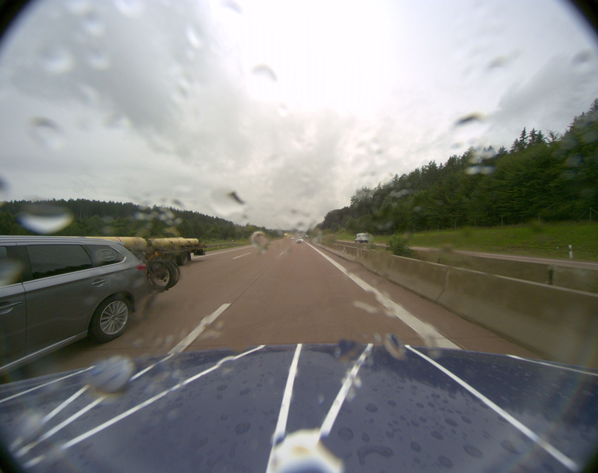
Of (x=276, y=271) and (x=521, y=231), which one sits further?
(x=521, y=231)

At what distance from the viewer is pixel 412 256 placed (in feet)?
31.2

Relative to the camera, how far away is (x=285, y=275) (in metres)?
9.13

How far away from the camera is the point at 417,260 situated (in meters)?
9.01

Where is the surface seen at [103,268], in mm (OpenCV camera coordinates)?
(-3119, 471, 3326)

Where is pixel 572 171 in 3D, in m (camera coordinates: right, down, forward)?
(33.25, -8.27, 25.64)

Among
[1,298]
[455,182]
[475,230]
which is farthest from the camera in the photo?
[455,182]

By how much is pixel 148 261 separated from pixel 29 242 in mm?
3949

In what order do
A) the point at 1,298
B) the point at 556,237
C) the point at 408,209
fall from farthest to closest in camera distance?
the point at 408,209
the point at 556,237
the point at 1,298

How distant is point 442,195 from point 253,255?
173ft

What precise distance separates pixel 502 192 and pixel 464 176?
42.6 ft

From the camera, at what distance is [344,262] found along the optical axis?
12584mm

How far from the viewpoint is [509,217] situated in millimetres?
36412

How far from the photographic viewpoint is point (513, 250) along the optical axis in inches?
972

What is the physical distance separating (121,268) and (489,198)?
4947cm

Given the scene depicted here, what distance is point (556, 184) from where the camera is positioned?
2632 centimetres

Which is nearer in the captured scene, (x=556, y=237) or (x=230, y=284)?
(x=230, y=284)

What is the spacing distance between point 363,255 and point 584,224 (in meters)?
31.9

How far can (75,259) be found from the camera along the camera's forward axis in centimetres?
300

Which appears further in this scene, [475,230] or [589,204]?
[475,230]

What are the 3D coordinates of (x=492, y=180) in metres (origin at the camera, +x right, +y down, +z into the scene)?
(35.04, -10.55, 38.32)

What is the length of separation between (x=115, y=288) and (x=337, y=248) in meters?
15.2

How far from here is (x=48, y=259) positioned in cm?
269
